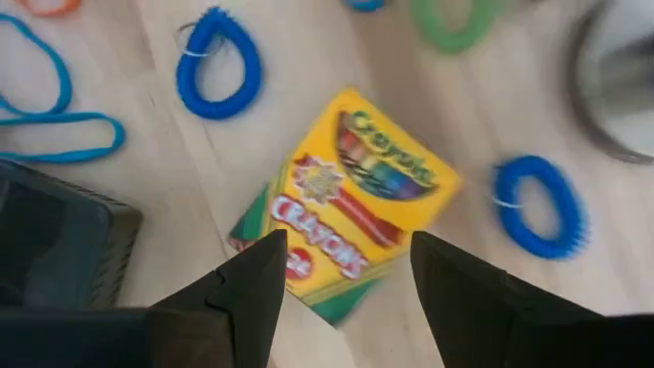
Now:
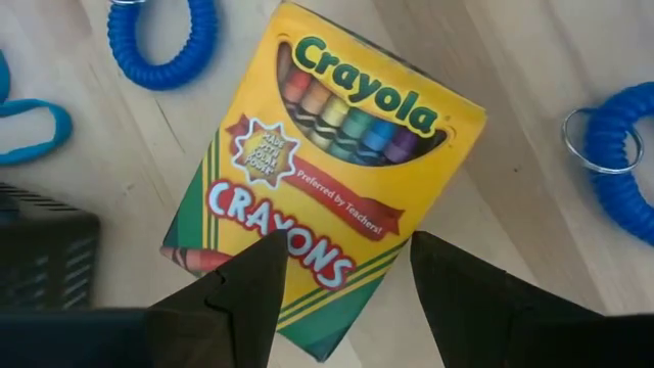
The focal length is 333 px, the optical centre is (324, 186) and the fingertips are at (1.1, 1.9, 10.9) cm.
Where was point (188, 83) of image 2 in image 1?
[233, 115]
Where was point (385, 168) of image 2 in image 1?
[396, 202]
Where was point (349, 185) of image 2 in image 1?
[372, 210]
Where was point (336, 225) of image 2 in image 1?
[360, 236]
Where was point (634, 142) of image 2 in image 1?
[521, 189]
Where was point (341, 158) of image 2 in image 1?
[369, 192]
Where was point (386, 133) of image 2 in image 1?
[399, 180]
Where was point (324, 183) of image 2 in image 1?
[355, 206]
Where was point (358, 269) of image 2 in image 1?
[371, 267]
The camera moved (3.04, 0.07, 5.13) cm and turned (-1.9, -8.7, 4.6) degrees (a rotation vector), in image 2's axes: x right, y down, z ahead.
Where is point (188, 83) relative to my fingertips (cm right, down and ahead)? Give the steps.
Match in image 1: (233, 115)
Lens distortion: small
Without the rotation = (233, 115) rotated by (1.9, 8.7, -4.6) degrees = (279, 111)
Disparity in x = 279 − 188 = 91 px
Pixels from centre = 279 − 324 = -45 px
Depth = (focal length × move right − pixels from centre × move ahead) ÷ disparity = (333 × 3.04 − (-45) × 5.13) ÷ 91 = (1012.32 − (-230.85)) ÷ 91 = 1243.17 ÷ 91 = 13.7 cm
Right of the camera = (x − centre x) × depth ÷ focal length = (188 − 324) × 13.7 ÷ 333 = -5.6 cm
Down from the camera = (y − centre y) × depth ÷ focal length = (83 − 186) × 13.7 ÷ 333 = -4.2 cm
Offset = (right, down, depth) − fingertips = (-5.6, -4.2, 13.7) − (1.1, 1.9, 10.9) = (-6.7, -6.1, 2.8) cm
If I closed now, would that point be between the fingertips? no
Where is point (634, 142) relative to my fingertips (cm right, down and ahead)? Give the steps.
Match in image 1: (521, 189)
Lens distortion: small
Without the rotation = (521, 189) rotated by (1.9, 8.7, -4.6) degrees = (596, 158)
Disparity in x = 596 − 634 = -38 px
Pixels from centre = 596 − 324 = 272 px
Depth = (focal length × move right − pixels from centre × move ahead) ÷ disparity = (333 × 3.04 − 272 × 5.13) ÷ (-38) = (1012.32 − 1395.36) ÷ (-38) = -383.04 ÷ (-38) = 10.1 cm
Right of the camera = (x − centre x) × depth ÷ focal length = (634 − 324) × 10.1 ÷ 333 = 9.4 cm
Down from the camera = (y − centre y) × depth ÷ focal length = (142 − 186) × 10.1 ÷ 333 = -1.3 cm
Offset = (right, down, depth) − fingertips = (9.4, -1.3, 10.1) − (1.1, 1.9, 10.9) = (8.3, -3.2, -0.8) cm
If I closed now, would that point be between the fingertips? no
